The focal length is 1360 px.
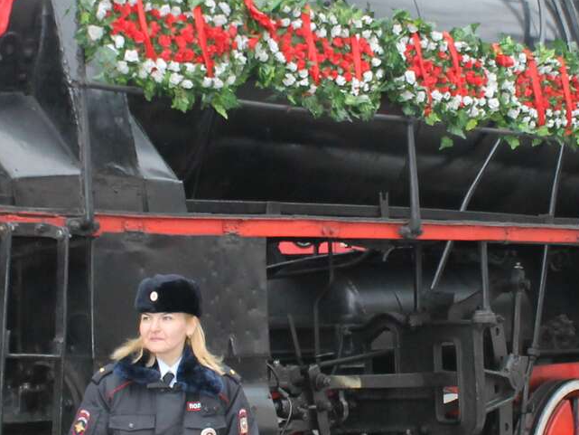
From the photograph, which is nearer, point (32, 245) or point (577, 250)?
point (32, 245)

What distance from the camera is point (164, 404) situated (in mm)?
3654

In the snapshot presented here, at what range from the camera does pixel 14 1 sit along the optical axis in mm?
4244

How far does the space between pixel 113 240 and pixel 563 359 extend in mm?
3434

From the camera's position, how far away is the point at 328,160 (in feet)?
17.5

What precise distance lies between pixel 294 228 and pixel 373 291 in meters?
1.16

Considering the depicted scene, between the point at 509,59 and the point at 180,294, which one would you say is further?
the point at 509,59

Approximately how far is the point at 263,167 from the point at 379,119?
0.48 metres

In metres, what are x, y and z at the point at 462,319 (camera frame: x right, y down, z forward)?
(0.69, 0.41, 5.35)

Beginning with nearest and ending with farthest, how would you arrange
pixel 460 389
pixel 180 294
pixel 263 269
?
pixel 180 294
pixel 263 269
pixel 460 389

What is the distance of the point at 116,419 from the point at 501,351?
2266mm

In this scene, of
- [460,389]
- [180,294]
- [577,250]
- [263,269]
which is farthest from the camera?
[577,250]

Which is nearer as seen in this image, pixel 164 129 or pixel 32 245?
pixel 32 245

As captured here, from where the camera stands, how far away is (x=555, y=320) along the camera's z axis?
661 cm

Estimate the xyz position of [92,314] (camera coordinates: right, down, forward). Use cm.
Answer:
(-56, 28, 398)

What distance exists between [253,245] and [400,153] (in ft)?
4.46

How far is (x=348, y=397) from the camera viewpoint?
17.5ft

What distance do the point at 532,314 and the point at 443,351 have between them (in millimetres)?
1038

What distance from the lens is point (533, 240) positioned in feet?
17.7

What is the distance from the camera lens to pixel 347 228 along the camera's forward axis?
463cm

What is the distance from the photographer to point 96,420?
3.64 m

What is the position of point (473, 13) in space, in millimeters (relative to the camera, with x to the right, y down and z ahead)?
(829, -915, 6066)

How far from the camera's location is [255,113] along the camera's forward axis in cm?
499
